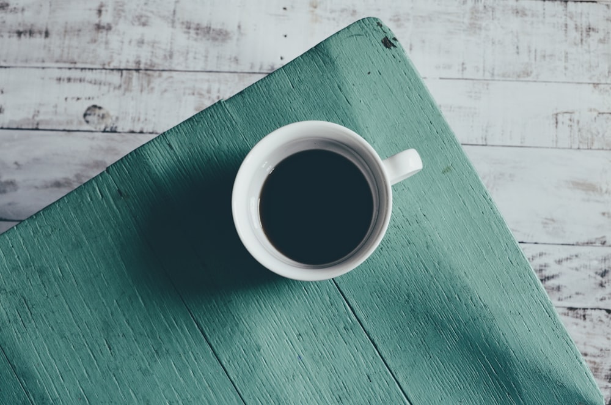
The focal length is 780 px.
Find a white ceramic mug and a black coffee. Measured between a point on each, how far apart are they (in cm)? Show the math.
White ceramic mug: at (316, 141), depth ≈ 43.7 cm
Black coffee: at (315, 207), depth ≈ 45.5 cm
Gap across the image ≈ 3.7 cm
Depth gap = 45.5 − 43.7 = 1.8 cm
Straight-line distance = √(gap across the image² + depth gap²) = √(3.7² + 1.8²) = 4.1 cm
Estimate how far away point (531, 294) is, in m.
0.46
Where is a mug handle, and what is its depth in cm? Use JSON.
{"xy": [402, 165], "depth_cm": 41.5}
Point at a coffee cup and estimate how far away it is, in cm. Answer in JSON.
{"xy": [316, 198], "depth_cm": 45.6}
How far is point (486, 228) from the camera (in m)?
0.46
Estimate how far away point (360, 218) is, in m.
0.44
